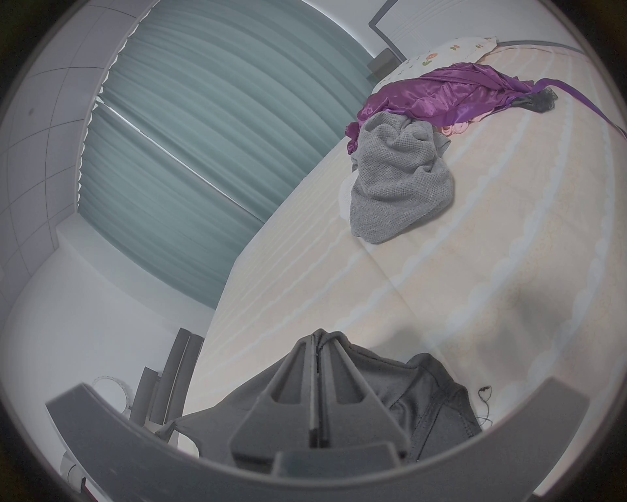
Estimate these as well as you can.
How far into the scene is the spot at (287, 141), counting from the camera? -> Approx. 116.4 centimeters
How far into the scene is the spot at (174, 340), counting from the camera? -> Approx. 162.2 centimeters
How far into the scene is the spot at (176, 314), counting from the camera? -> Approx. 187.4 centimeters
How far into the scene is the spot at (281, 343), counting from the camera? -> Approx. 27.7 centimeters
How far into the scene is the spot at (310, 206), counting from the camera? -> Approx. 59.0 centimeters
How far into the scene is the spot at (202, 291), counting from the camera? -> Approx. 205.0 centimeters
